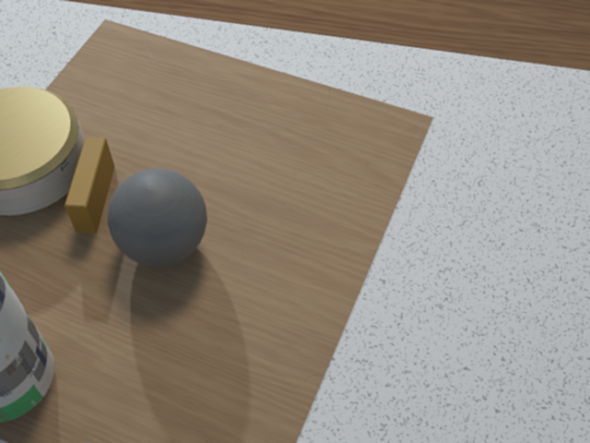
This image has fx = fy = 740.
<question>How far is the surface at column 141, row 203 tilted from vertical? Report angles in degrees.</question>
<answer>About 68°.</answer>
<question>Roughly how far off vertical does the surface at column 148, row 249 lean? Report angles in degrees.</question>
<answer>About 15°.</answer>
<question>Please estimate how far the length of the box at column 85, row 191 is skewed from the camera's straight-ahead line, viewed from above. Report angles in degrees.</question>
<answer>About 4°.</answer>
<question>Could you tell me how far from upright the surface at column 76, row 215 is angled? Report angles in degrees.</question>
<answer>About 0°.</answer>
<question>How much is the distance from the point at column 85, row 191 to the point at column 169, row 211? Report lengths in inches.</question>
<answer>About 3 inches.</answer>
